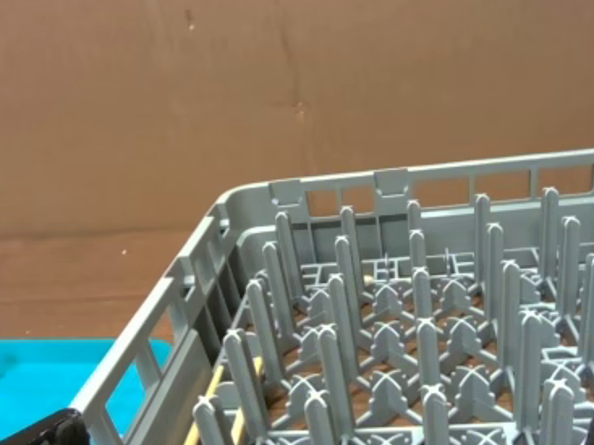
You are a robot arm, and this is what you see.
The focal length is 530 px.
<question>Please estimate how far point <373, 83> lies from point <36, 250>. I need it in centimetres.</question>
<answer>48.1</answer>
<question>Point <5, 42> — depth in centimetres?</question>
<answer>63.7</answer>
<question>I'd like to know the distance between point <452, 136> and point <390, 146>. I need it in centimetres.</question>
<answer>6.8</answer>
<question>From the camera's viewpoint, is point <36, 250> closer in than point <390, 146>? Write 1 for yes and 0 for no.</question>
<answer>0</answer>
